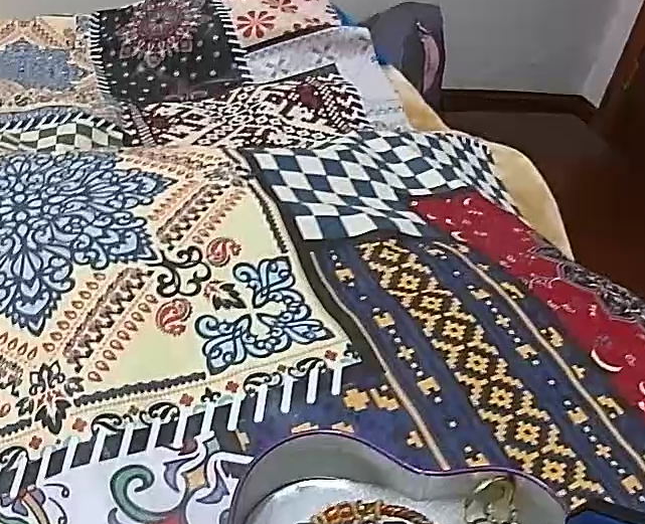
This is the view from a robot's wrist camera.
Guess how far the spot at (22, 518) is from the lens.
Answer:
17.0 cm
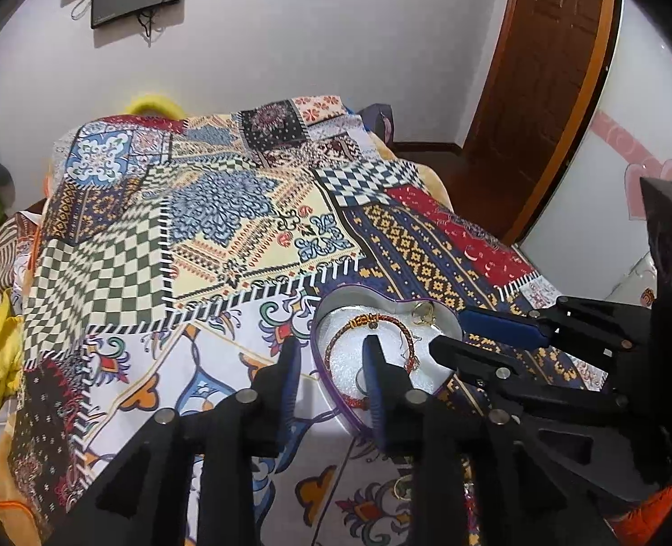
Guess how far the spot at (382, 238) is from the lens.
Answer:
26.0 cm
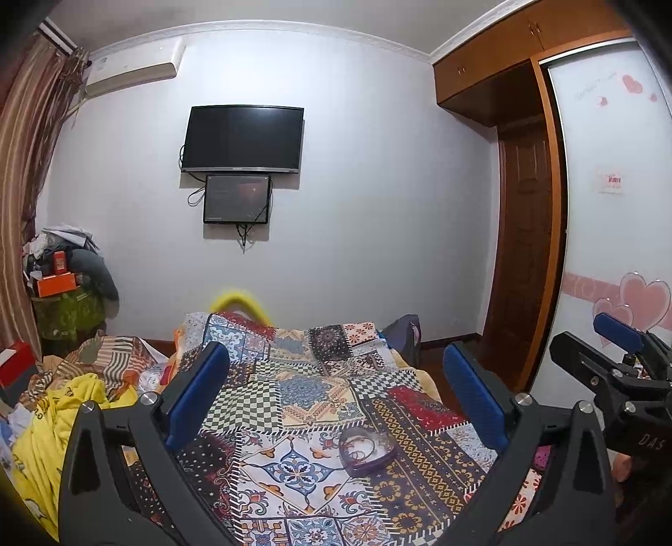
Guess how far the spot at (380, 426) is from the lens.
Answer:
43.7 cm
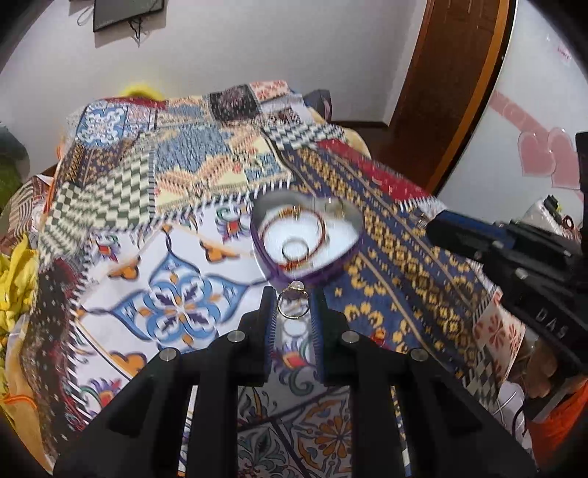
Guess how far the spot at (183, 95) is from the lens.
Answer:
101.0 cm
